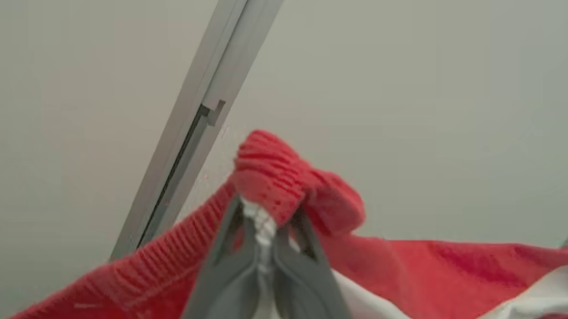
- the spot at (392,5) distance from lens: 539 mm
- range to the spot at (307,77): 534 mm
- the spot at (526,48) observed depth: 681 mm
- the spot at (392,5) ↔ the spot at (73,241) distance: 502 mm
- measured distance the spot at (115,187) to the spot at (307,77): 276 mm
